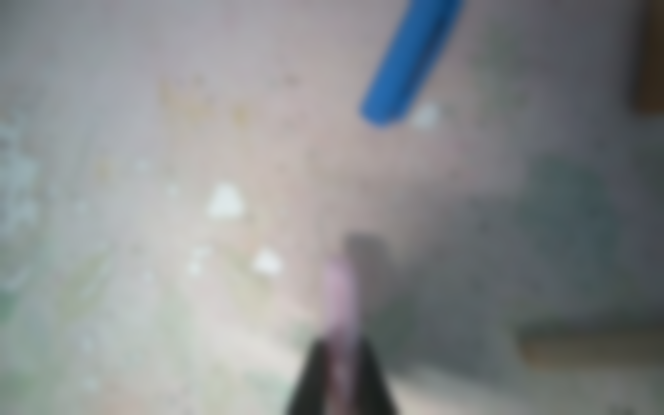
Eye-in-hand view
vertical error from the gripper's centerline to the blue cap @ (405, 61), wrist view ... 9.7 centimetres up
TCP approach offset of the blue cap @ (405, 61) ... 4.0 centimetres
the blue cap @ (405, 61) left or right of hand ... right
